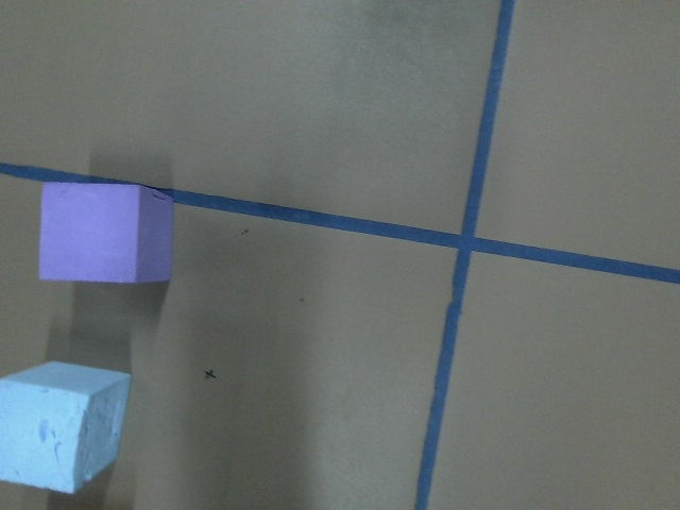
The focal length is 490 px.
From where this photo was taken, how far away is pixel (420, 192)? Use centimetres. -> It's about 35.7 centimetres away.
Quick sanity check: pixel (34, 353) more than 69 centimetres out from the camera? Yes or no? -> no
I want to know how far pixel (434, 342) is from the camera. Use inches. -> Approximately 14.0 inches.
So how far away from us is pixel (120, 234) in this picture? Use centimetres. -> I'd say 29.5 centimetres.
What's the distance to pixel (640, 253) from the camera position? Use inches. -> Estimated at 14.1 inches.
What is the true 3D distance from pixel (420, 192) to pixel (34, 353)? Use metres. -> Approximately 0.302 metres.
